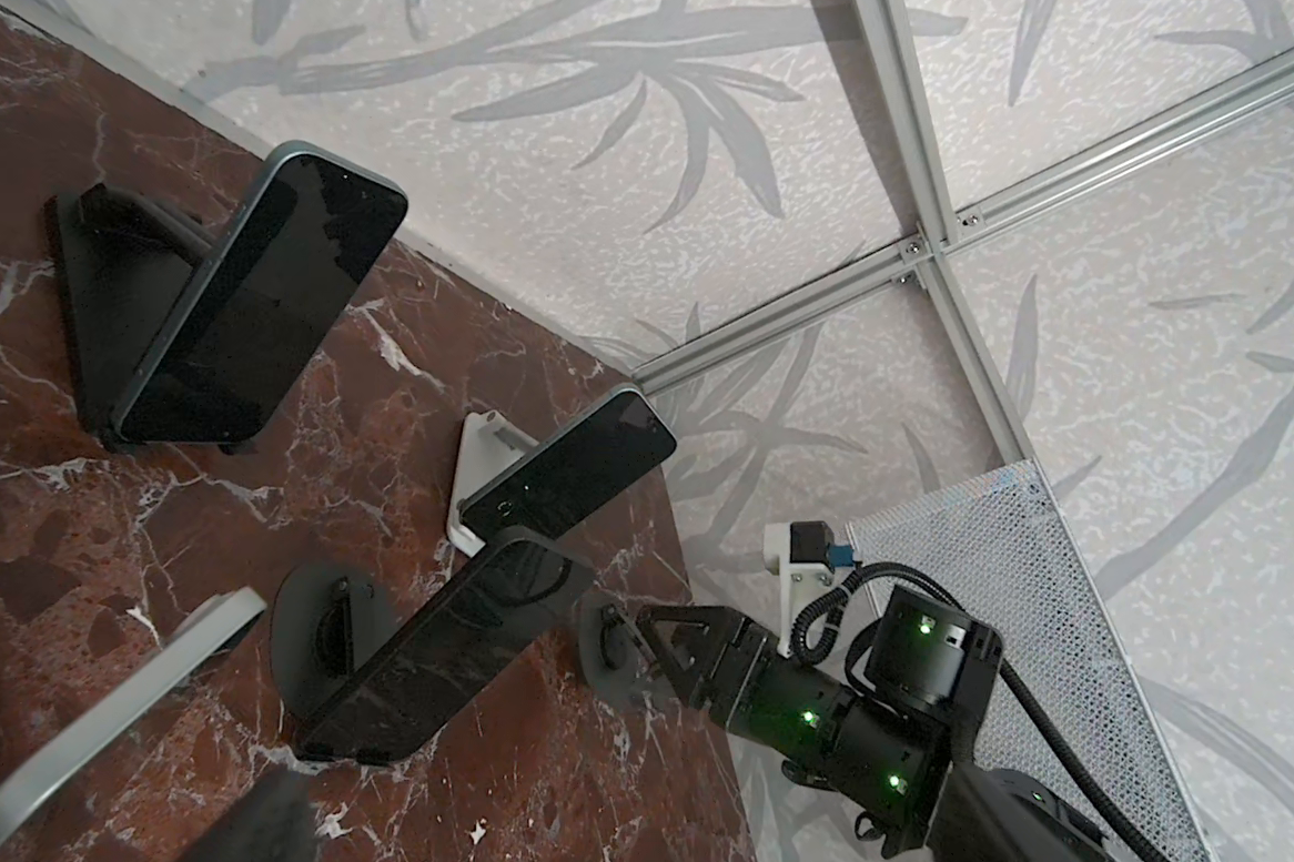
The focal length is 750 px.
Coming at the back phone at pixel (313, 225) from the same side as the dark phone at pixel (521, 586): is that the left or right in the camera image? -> right
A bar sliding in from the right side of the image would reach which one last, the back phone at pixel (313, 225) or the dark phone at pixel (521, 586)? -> the back phone
